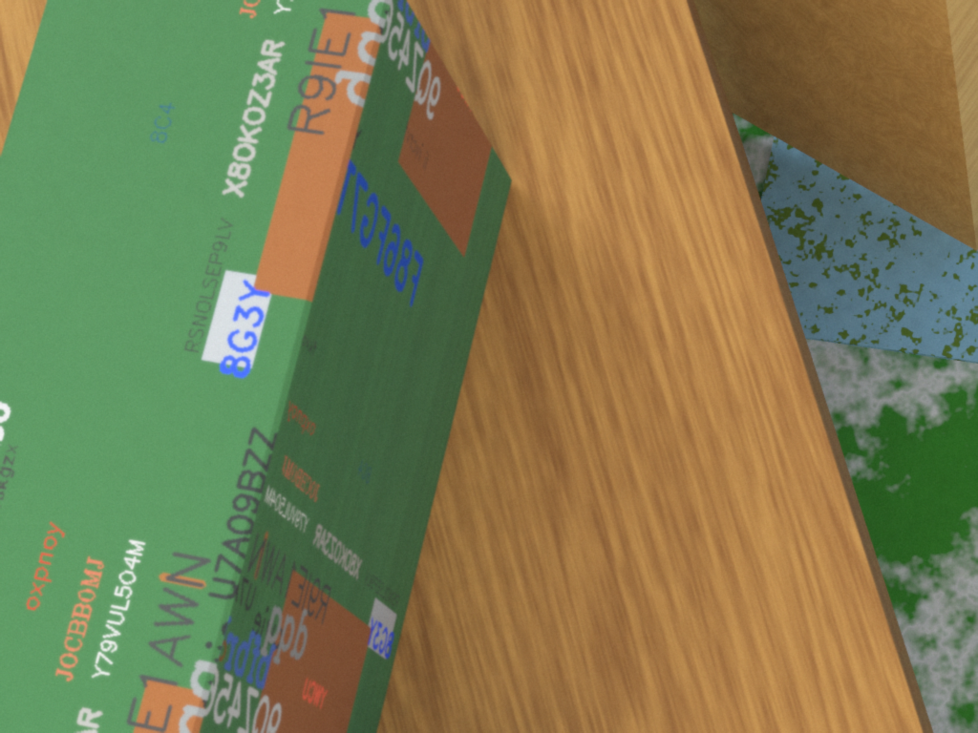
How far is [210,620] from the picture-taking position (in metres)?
0.383

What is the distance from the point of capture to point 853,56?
2.348 ft

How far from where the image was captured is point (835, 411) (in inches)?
31.67

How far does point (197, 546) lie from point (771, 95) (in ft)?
1.463

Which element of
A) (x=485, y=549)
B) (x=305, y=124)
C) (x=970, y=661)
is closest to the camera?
(x=305, y=124)

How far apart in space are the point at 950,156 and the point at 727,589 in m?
0.313

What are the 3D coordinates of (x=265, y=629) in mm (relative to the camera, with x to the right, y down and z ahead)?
(-35, 42, 400)

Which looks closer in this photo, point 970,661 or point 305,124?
point 305,124

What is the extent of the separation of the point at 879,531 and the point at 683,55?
12.96 inches

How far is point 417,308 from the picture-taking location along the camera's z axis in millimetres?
448

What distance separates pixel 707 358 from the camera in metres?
0.473

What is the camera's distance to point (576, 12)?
19.68 inches

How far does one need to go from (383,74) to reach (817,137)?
415 millimetres

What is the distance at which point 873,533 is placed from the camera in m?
0.790

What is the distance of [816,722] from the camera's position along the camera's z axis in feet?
1.471

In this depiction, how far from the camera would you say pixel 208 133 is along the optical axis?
1.338 feet

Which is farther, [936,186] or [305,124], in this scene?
[936,186]

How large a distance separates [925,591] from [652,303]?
1.084ft

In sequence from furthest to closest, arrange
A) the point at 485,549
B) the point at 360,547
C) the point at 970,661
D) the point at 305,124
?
the point at 970,661
the point at 485,549
the point at 360,547
the point at 305,124

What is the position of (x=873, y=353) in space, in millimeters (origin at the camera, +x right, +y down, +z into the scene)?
(123, -4, 807)

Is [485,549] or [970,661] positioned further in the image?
[970,661]

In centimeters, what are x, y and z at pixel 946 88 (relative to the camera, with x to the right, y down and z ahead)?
(12.5, -7.6, 69.1)

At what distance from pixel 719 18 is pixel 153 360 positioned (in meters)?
0.396
